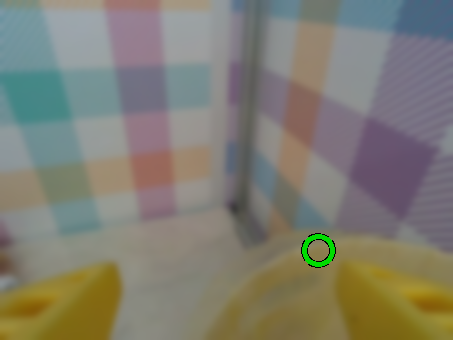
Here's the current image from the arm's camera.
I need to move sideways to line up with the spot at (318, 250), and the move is 6.7cm right.
